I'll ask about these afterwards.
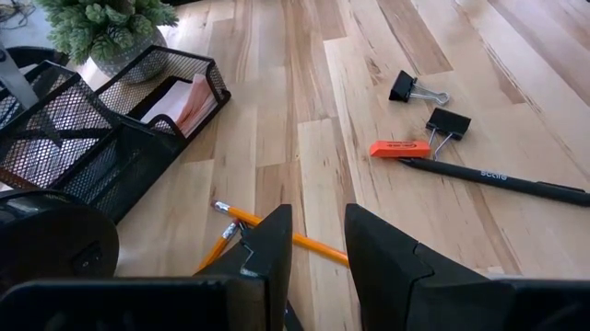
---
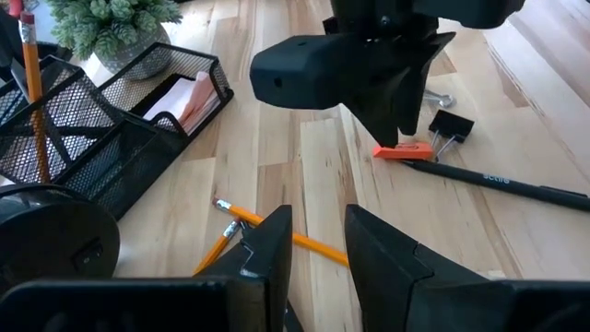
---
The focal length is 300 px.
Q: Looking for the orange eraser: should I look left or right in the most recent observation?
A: Right.
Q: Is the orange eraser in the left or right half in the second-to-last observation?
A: Right.
